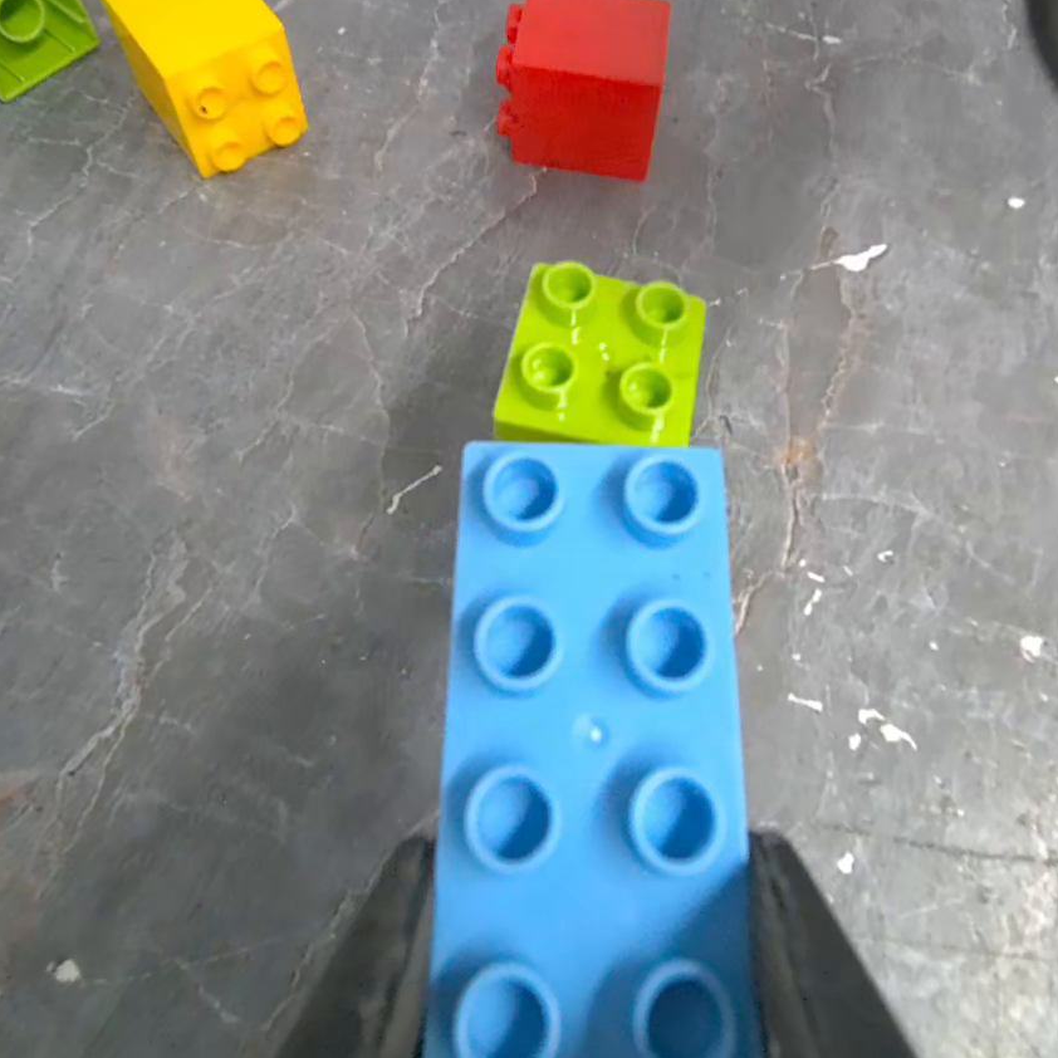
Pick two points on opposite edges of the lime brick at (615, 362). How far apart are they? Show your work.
Real size ≈ 3.2 cm
Opposite edges: (511, 348), (699, 374)
Size in pixels = √((699 − 511)² + (374 − 348)²) = 190 px
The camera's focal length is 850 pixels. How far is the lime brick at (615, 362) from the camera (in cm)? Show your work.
Distance from the camera = focal length × real size / size in pixels = 850 × 3.2 / 190 = 14.3 cm
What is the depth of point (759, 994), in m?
0.077
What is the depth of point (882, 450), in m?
0.207
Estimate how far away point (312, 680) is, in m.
0.172
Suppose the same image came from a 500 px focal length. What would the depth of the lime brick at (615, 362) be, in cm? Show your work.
Distance from the camera = focal length × real size / size in pixels = 500 × 3.2 / 190 = 8.4 cm
